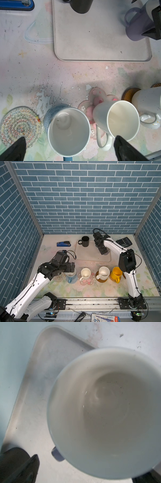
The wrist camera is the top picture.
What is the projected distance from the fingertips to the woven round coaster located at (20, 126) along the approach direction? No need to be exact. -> around 0.12 meters
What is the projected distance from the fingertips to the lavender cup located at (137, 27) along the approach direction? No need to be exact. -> around 0.30 meters
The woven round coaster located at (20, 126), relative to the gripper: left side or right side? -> left
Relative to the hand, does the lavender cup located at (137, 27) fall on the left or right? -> right
